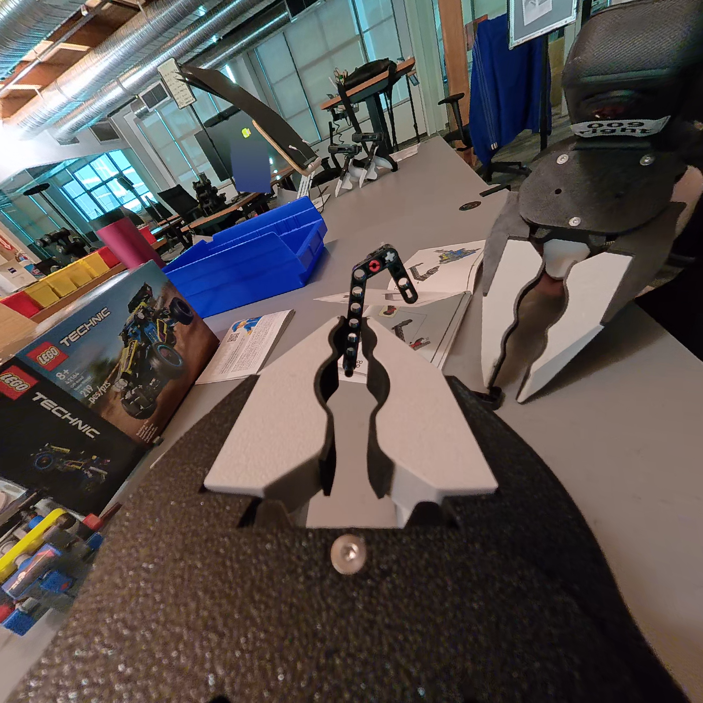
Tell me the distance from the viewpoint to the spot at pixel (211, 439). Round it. That's 7 cm.
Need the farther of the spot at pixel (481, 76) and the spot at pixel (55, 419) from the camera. The farther one is the spot at pixel (481, 76).
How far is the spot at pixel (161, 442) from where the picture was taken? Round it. Its depth is about 32 cm.
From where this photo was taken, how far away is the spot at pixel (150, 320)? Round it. 35 cm, roughly.
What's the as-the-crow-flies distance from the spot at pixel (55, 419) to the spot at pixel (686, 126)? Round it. roughly 46 cm
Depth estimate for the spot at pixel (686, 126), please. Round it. Close to 15 cm.
